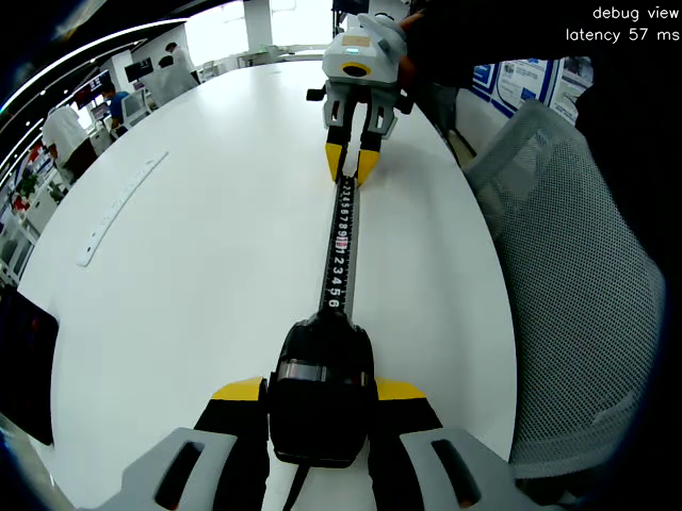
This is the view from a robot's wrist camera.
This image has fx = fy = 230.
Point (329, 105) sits 8.5 inches from the camera.
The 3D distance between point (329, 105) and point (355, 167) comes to 3.9 inches.
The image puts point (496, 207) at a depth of 10.5 inches.
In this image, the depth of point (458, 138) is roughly 67.8 inches.
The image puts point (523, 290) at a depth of 7.9 inches.
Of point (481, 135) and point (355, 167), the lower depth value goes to point (355, 167).
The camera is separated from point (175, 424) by 5.0 inches.
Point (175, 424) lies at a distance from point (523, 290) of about 15.6 inches.
